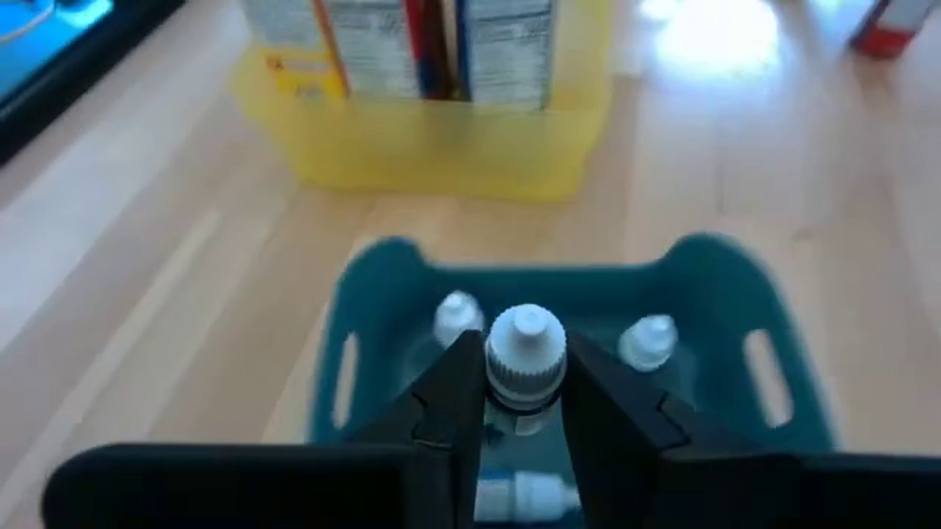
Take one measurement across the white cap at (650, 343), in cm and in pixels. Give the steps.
Physical size ~ 1.6 cm
Edge pixels: (635, 325), (665, 361)
Size in the image = sqrt((665 - 635)**2 + (361 - 325)**2) = 47 px
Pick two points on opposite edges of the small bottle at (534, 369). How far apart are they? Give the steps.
Physical size ~ 1.5 cm
Edge pixels: (487, 369), (565, 369)
Size in the image = 565 - 487 = 78 px
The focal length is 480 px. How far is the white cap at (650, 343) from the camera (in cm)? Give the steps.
Depth = focal length * physical size / size in the image = 480 * 1.6 / 47 = 16.3 cm
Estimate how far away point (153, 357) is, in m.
0.222
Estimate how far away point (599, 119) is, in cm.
22.0
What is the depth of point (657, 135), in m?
0.295
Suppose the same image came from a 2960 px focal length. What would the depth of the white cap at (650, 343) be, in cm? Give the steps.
Depth = focal length * physical size / size in the image = 2960 * 1.6 / 47 = 100.8 cm
